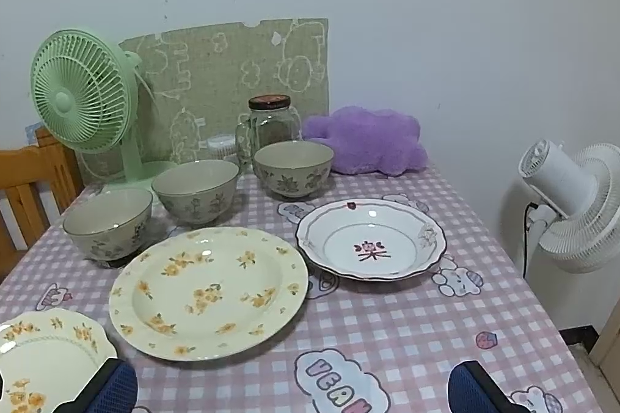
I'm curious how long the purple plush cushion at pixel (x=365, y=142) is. around 21.8 centimeters
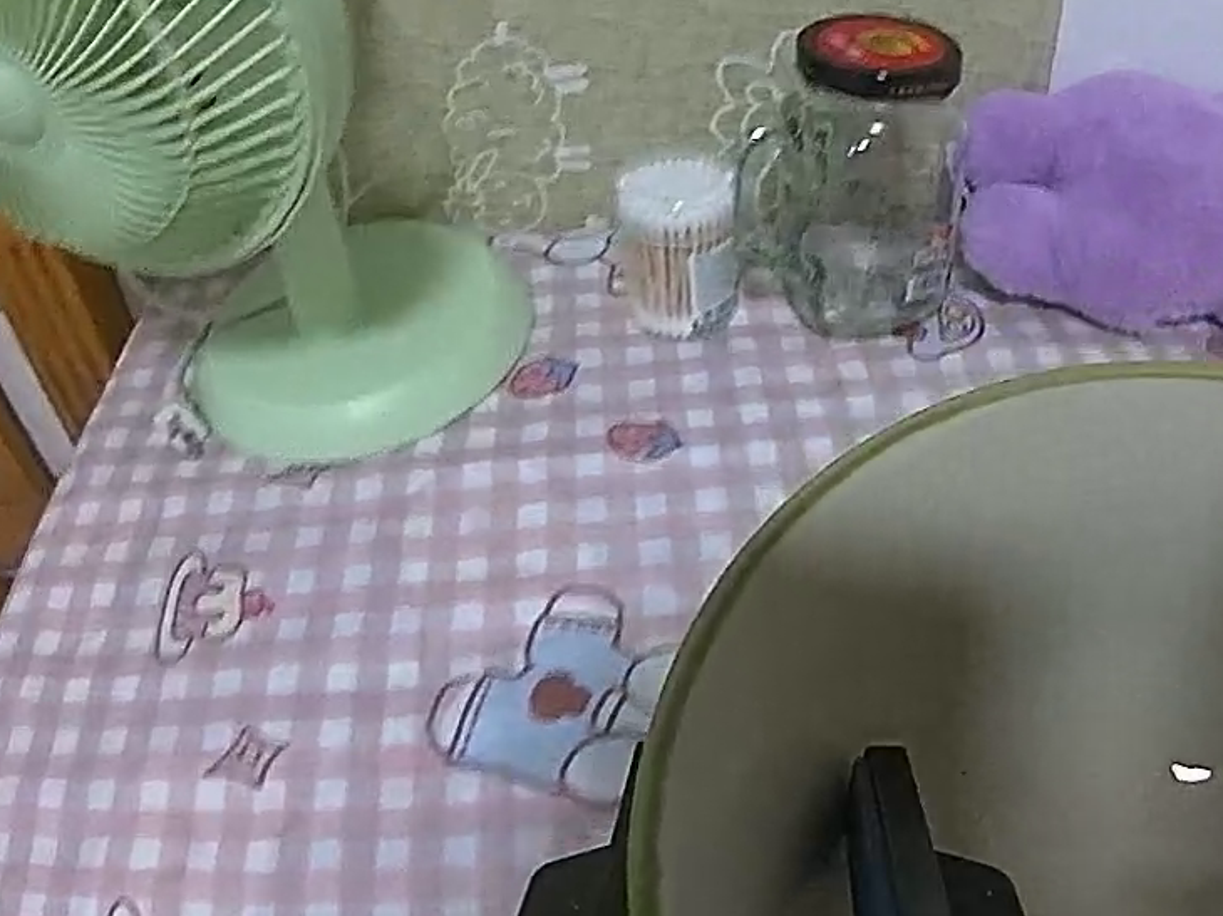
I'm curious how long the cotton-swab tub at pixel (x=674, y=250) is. around 8.8 centimeters
